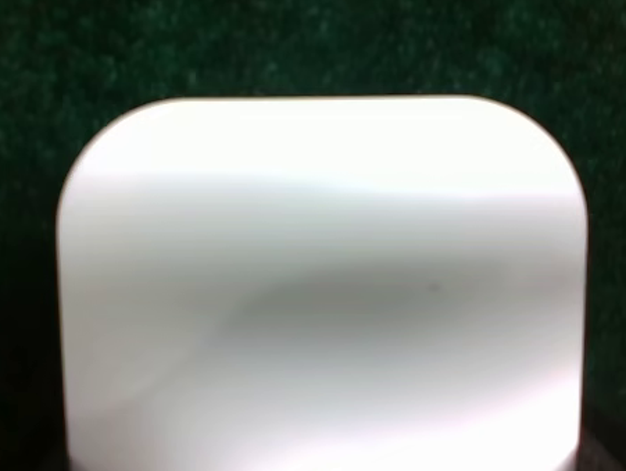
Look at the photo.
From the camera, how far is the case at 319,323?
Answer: 92 millimeters.
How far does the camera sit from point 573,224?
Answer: 93 millimeters.
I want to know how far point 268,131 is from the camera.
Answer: 90 millimeters.
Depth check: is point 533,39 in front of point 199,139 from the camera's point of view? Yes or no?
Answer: No.
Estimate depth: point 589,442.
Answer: 96 millimeters.
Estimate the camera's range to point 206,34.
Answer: 110 millimeters.
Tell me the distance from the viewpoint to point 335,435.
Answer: 93 millimeters.
